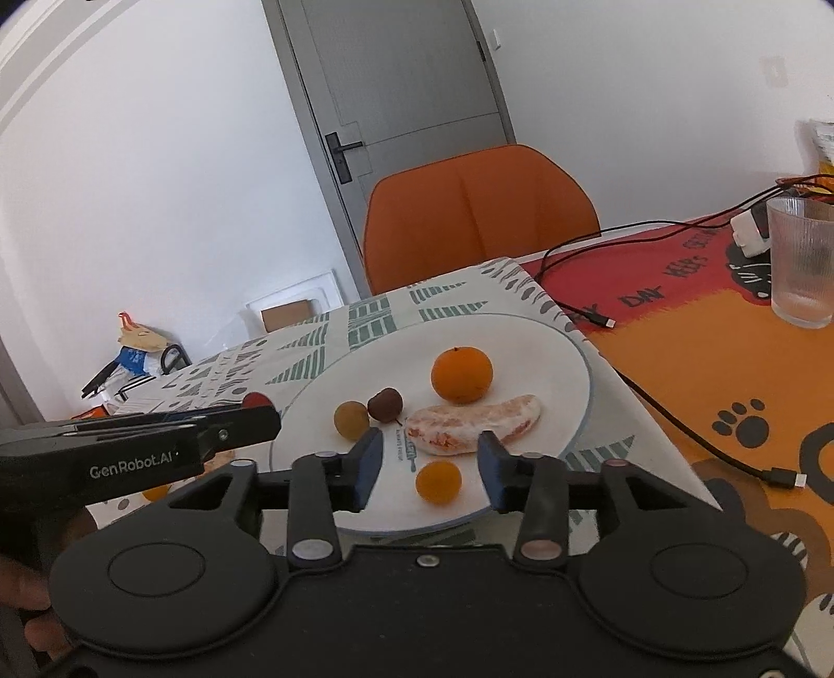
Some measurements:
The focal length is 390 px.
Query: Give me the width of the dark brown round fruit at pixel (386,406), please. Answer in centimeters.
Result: 2.5 cm
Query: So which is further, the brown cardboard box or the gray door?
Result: the brown cardboard box
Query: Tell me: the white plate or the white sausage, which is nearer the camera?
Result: the white sausage
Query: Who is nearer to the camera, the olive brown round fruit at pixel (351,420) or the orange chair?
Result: the olive brown round fruit
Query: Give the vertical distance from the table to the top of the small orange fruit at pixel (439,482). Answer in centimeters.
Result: 3.1 cm
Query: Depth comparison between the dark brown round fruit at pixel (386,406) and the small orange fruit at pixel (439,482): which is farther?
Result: the dark brown round fruit
